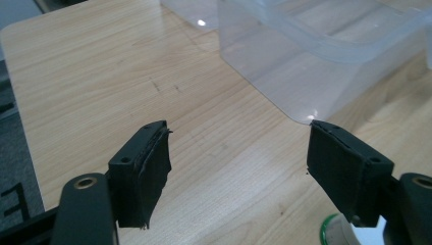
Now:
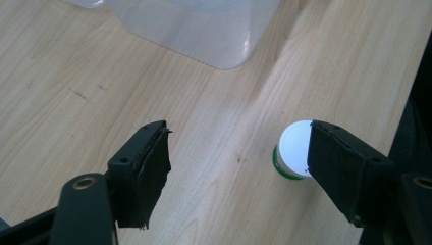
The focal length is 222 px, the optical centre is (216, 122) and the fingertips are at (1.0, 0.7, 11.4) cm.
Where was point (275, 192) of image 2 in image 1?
out of view
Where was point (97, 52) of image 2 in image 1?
[187, 61]
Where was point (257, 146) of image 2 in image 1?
[307, 207]
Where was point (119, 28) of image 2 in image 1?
[215, 51]
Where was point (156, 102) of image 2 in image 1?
[220, 121]
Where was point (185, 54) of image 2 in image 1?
[264, 94]
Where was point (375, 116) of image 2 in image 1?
out of view
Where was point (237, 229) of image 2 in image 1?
out of view
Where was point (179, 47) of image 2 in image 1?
[261, 86]
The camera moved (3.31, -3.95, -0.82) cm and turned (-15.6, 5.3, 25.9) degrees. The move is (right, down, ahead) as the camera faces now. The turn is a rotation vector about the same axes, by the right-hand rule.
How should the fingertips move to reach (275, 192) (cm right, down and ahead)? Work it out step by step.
In image 1: out of view, so can't triangulate
Estimated depth ~ 20.0 cm
Right of the camera = (x - centre x) * depth / focal length = (275 - 216) * 20.0 / 222 = 5.3 cm
Down from the camera = (y - centre y) * depth / focal length = (192 - 122) * 20.0 / 222 = 6.3 cm
Offset = (right, down, depth) - fingertips = (5.3, 6.3, 20.0) - (1.0, 0.7, 11.4) = (4.3, 5.6, 8.6) cm
Between the fingers? no
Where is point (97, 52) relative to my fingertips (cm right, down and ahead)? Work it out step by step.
In image 1: (187, 61)
Lens distortion: small
Corrected for the turn = (187, 61) rotated by (15.6, -5.3, -25.9) degrees = (120, 16)
Disparity in y = 16 - 52 = -36 px
Pixels from centre = 16 - 122 = -106 px
Depth = (focal length * move down - pixels from centre * move ahead) / disparity = (222 * (-3.95) - (-106) * (-0.82)) / (-36) = (-876.9 - 86.92) / (-36) = -963.82 / (-36) = 26.8 cm
Right of the camera = (x - centre x) * depth / focal length = (97 - 216) * 26.8 / 222 = -14.4 cm
Down from the camera = (y - centre y) * depth / focal length = (52 - 122) * 26.8 / 222 = -8.5 cm
Offset = (right, down, depth) - fingertips = (-14.4, -8.5, 26.8) - (1.0, 0.7, 11.4) = (-15.4, -9.2, 15.4) cm
Between the fingers? no
